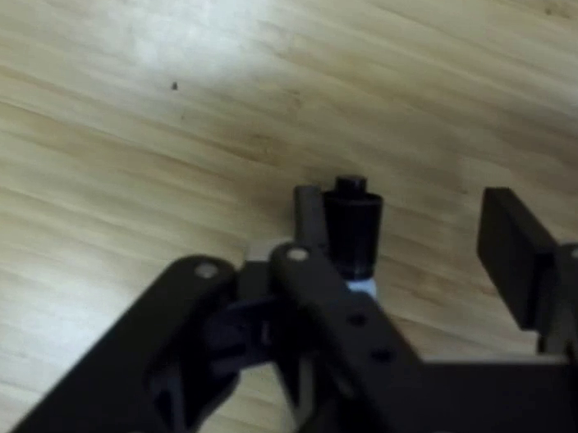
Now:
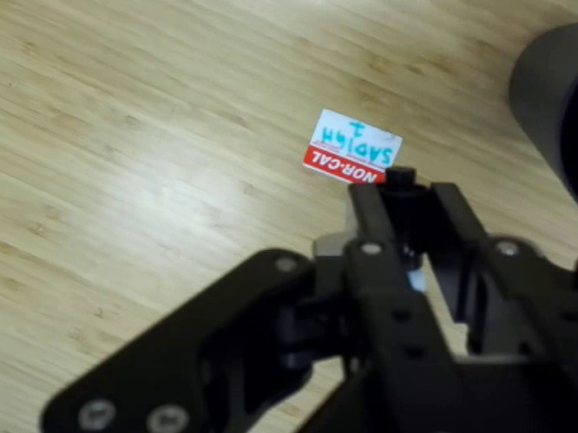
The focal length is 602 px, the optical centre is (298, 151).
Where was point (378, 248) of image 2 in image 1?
on the gripper
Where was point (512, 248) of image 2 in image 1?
on the gripper
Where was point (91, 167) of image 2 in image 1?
out of view
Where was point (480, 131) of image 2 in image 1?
out of view
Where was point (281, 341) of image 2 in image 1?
on the gripper
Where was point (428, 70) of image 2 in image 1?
hidden
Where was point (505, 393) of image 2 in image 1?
on the gripper
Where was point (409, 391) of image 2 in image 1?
on the gripper
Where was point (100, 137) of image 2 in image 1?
out of view
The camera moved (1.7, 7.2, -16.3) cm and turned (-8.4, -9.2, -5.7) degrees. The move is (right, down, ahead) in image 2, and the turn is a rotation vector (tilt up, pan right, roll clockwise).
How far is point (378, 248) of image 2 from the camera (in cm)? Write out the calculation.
Match in image 1: it moves with the camera, so can't triangulate
Depth ~ 12.7 cm
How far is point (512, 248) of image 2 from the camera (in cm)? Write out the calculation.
Match in image 1: it moves with the camera, so can't triangulate
Depth ~ 12.8 cm
